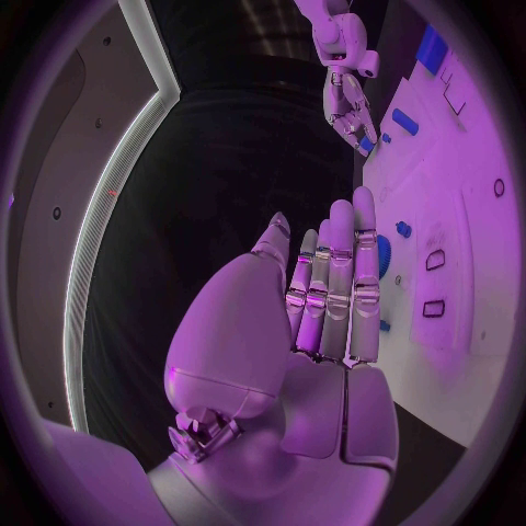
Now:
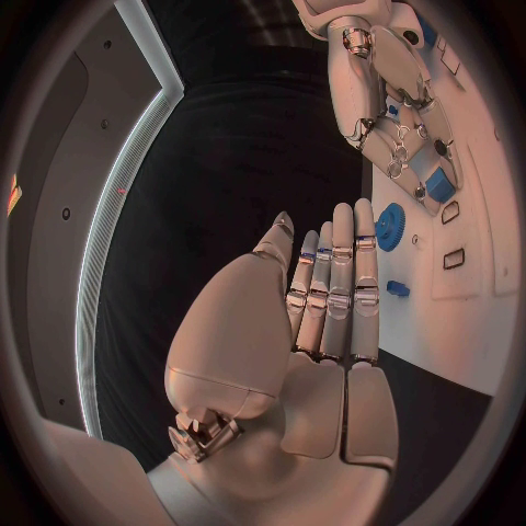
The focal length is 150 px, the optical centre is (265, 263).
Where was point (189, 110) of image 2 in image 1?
[184, 113]
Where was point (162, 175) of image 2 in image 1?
[154, 179]
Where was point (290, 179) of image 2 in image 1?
[281, 191]
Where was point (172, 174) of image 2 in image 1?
[164, 179]
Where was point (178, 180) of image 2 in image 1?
[169, 185]
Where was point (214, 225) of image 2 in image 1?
[203, 234]
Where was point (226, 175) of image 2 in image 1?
[217, 184]
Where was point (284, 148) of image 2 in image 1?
[276, 160]
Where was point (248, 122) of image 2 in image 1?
[241, 131]
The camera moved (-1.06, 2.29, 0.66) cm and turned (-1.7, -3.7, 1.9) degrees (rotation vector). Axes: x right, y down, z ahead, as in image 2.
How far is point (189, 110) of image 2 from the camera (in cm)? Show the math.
Match in image 1: (184, 113)
Lens distortion: too large to triangulate
Estimated depth: about 89.1 cm
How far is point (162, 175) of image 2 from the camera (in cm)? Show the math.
Match in image 1: (154, 179)
Lens distortion: too large to triangulate
Estimated depth: about 79.4 cm
